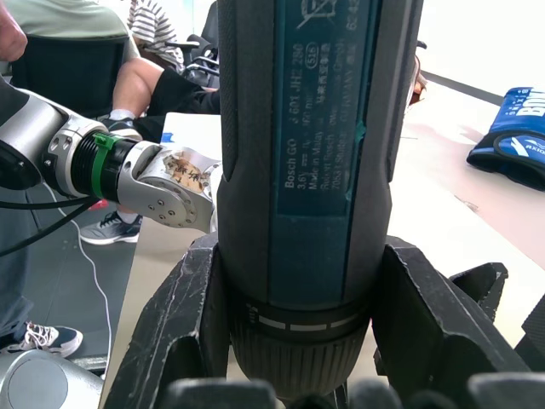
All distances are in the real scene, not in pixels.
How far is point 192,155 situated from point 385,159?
224 mm

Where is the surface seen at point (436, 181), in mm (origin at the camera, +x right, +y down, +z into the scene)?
(234, -31, 487)

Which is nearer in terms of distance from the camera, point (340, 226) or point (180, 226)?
point (340, 226)

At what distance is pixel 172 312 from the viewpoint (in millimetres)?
60

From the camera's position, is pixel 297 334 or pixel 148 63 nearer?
pixel 297 334

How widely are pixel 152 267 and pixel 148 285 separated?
0.072 feet

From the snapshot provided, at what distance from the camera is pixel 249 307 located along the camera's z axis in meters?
0.074

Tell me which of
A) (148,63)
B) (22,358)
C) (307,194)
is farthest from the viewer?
(148,63)

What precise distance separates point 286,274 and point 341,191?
0.065 ft

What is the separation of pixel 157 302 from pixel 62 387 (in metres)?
0.370

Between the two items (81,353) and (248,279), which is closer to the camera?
(248,279)

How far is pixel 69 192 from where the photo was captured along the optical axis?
0.261 metres

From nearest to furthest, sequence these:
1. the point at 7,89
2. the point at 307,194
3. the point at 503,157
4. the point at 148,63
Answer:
1. the point at 307,194
2. the point at 7,89
3. the point at 503,157
4. the point at 148,63

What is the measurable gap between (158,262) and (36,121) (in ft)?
0.470

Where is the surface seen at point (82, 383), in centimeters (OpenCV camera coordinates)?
(-20.3, 18.9, 34.8)

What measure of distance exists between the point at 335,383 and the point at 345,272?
0.036 meters

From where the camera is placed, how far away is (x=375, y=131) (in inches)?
2.36

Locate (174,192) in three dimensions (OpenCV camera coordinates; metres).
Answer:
(-0.076, -0.008, 0.252)

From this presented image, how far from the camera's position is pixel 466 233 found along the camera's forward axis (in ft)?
1.212

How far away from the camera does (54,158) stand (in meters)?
0.247

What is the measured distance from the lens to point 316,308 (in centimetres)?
7.0

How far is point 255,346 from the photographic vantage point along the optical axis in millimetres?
79

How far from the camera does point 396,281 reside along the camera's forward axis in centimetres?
7.1
